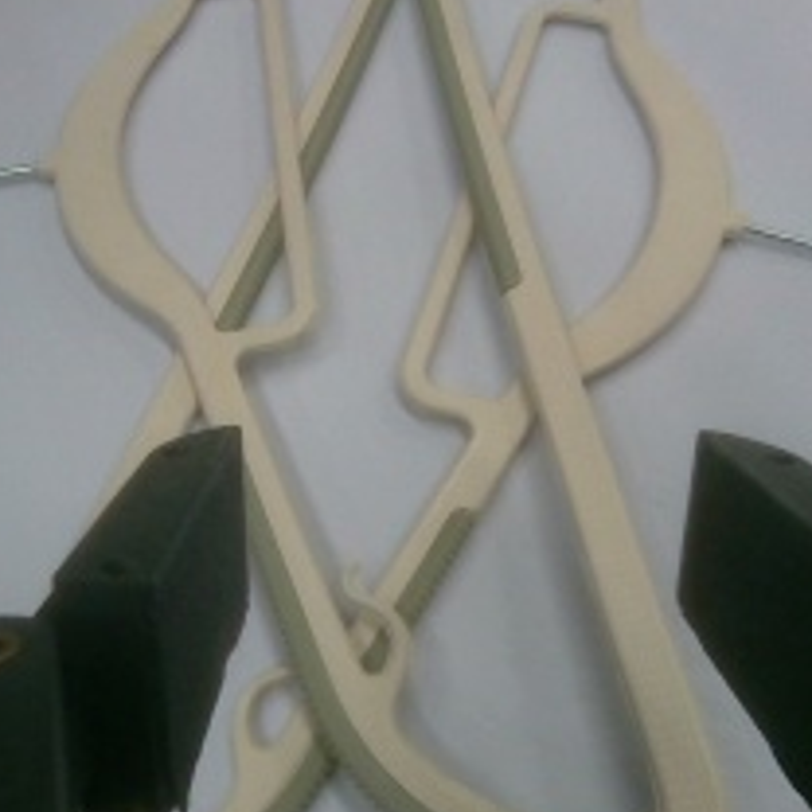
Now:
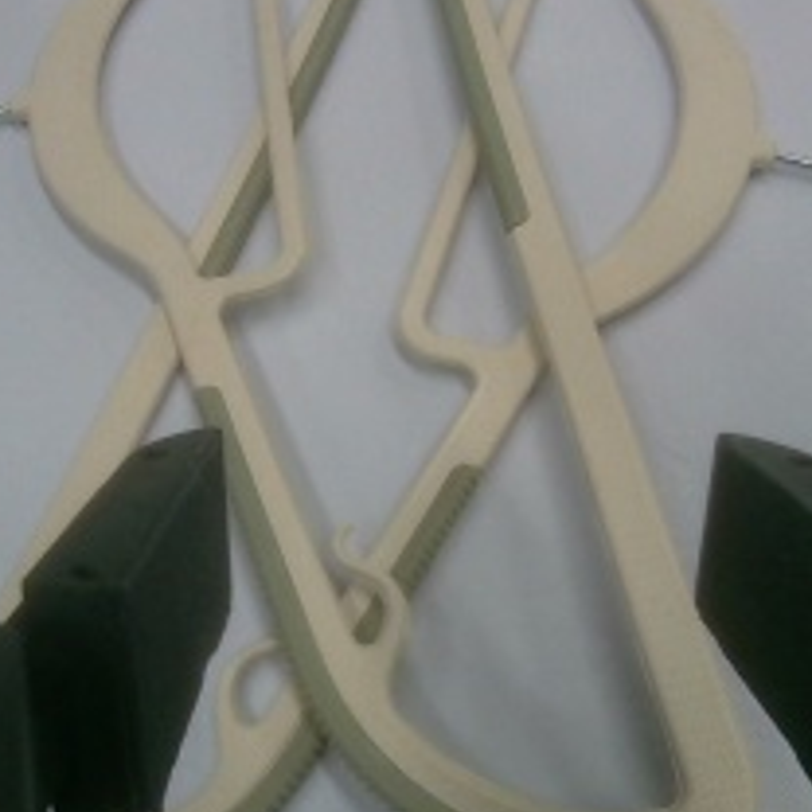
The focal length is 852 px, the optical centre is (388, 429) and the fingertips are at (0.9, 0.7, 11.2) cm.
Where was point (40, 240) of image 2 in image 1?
[67, 291]
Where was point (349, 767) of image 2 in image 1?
[357, 786]
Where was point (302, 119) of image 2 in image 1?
[311, 184]
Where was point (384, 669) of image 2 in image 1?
[389, 696]
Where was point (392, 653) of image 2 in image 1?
[396, 682]
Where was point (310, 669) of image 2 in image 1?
[320, 694]
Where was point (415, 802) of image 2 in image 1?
out of view
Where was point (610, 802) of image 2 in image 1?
out of view
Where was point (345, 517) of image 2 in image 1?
[352, 555]
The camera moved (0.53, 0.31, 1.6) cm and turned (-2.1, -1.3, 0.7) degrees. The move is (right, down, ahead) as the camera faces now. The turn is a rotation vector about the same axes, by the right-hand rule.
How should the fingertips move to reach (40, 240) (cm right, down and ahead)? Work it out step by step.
Match in image 1: (67, 291)
Lens distortion: small
Corrected for the turn = (67, 291) rotated by (2.1, 1.3, -0.7) degrees = (85, 264)
Disparity in x = 85 - 40 = 45 px
Pixels from centre = 85 - 388 = -303 px
Depth = (focal length * move right - pixels from centre * move ahead) / disparity = (852 * 0.53 - (-303) * 1.6) / 45 = (451.56 - (-484.8)) / 45 = 936.36 / 45 = 20.8 cm
Right of the camera = (x - centre x) * depth / focal length = (40 - 388) * 20.8 / 852 = -8.5 cm
Down from the camera = (y - centre y) * depth / focal length = (240 - 429) * 20.8 / 852 = -4.6 cm
From the fingertips = (right, down, depth) - fingertips = (-8.5, -4.6, 20.8) - (0.9, 0.7, 11.2) = (-9.4, -5.3, 9.6) cm
Between the fingers? no
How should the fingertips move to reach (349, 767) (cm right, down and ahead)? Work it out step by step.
Match in image 1: (357, 786)
Lens distortion: small
Corrected for the turn = (357, 786) rotated by (2.1, 1.3, -0.7) degrees = (381, 750)
Disparity in x = 381 - 349 = 32 px
Pixels from centre = 381 - 388 = -7 px
Depth = (focal length * move right - pixels from centre * move ahead) / disparity = (852 * 0.53 - (-7) * 1.6) / 32 = (451.56 - (-11.2)) / 32 = 462.76 / 32 = 14.5 cm
Right of the camera = (x - centre x) * depth / focal length = (349 - 388) * 14.5 / 852 = -0.7 cm
Down from the camera = (y - centre y) * depth / focal length = (767 - 429) * 14.5 / 852 = 5.8 cm
From the fingertips = (right, down, depth) - fingertips = (-0.7, 5.8, 14.5) - (0.9, 0.7, 11.2) = (-1.6, 5.1, 3.3) cm
Between the fingers? no
